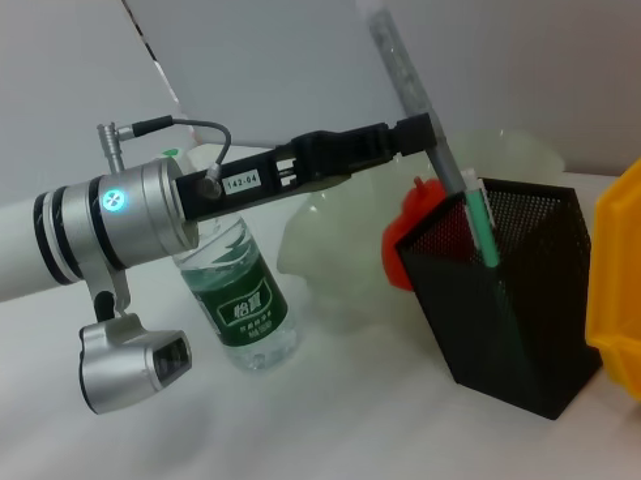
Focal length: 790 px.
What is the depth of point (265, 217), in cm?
81.7
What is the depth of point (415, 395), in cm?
50.2
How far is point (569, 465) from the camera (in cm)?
41.2
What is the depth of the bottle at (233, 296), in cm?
56.7
